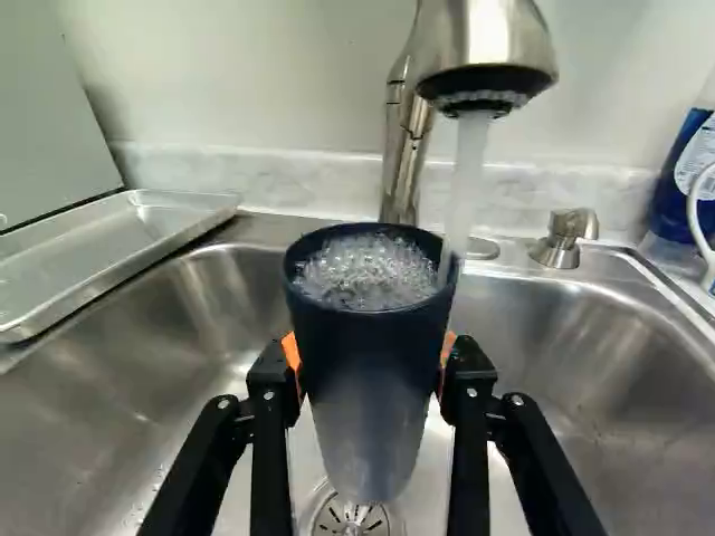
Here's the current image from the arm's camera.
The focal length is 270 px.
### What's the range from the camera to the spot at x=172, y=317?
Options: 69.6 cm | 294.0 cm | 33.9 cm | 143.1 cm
33.9 cm

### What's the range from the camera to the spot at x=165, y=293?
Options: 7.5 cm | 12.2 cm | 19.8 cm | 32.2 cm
32.2 cm

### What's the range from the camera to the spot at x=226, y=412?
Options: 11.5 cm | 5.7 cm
11.5 cm

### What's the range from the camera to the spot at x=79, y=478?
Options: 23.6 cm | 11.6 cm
23.6 cm

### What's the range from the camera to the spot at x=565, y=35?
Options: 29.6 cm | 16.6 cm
29.6 cm

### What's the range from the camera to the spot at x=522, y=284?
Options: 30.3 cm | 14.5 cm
30.3 cm

